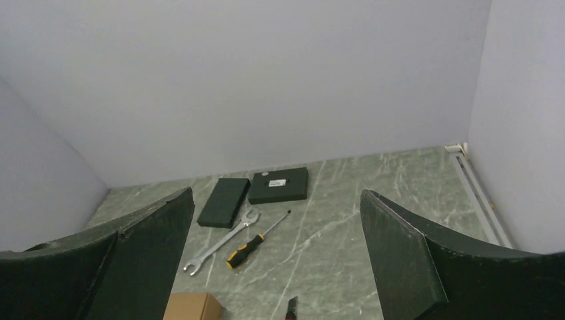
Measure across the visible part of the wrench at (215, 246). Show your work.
True size ≈ 17.8 cm
Edge pixels: (193, 266), (250, 217)
Size in the image = sqrt((250 - 193)^2 + (266 - 217)^2) = 75 px
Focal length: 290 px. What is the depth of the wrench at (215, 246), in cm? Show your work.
Distance from the camera = focal length * true size / size in the image = 290 * 17.8 / 75 = 68.8 cm
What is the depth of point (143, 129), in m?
0.85
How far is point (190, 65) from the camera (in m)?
0.70
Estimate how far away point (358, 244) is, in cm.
63.2
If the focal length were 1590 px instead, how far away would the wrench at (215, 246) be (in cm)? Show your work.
Distance from the camera = focal length * true size / size in the image = 1590 * 17.8 / 75 = 377.4 cm
